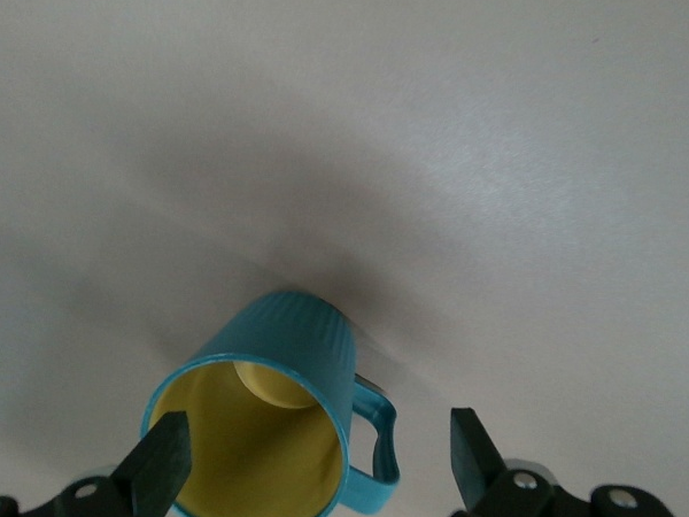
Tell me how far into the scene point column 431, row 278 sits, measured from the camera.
23.8 cm
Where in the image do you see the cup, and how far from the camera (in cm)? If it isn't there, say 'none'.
column 279, row 422, 24.3 cm
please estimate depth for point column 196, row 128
23.3 cm
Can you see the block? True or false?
False
